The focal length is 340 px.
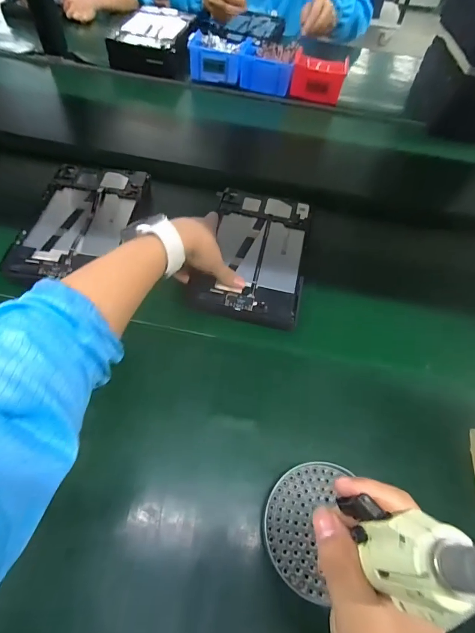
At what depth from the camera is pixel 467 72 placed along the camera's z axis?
0.65 m

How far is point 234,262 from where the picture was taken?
19.51 inches

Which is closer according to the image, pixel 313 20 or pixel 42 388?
pixel 42 388

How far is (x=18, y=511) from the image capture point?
20.3cm

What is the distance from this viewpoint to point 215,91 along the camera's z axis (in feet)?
2.72

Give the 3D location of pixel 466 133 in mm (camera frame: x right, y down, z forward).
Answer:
(495, -396, 746)

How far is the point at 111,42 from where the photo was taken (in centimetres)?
76.3

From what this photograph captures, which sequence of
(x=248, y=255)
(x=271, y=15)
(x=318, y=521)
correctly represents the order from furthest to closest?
(x=271, y=15), (x=248, y=255), (x=318, y=521)

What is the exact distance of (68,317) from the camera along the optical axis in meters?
0.25

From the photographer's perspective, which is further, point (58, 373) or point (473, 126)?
point (473, 126)

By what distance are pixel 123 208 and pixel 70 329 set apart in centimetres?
34.6

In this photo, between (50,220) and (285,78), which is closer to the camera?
(50,220)

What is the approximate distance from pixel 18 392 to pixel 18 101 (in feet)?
5.07

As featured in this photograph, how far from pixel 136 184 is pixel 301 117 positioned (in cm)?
51.0

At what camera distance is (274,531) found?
0.33 meters

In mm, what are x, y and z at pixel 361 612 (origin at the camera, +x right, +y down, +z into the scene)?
(69, 163, 191)

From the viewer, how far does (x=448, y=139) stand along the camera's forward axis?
776mm

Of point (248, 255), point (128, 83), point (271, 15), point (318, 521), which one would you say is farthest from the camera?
point (271, 15)

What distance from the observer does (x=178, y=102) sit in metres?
0.86

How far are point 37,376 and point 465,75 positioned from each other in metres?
0.87

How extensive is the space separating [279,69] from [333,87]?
4.83 inches

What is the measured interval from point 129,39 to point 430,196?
869 mm

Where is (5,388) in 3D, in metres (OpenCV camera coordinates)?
(-0.141, 0.044, 0.210)
